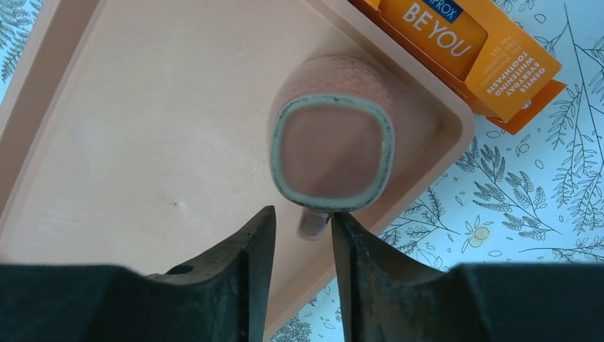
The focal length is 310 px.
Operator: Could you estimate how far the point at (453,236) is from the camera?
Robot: about 23.1 centimetres
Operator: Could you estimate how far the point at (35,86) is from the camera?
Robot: about 18.6 centimetres
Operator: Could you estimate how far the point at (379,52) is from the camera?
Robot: about 16.2 centimetres
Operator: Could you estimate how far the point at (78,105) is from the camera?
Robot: about 20.4 centimetres
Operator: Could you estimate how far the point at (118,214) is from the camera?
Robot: about 23.2 centimetres
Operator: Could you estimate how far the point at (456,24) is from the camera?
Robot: about 15.9 centimetres
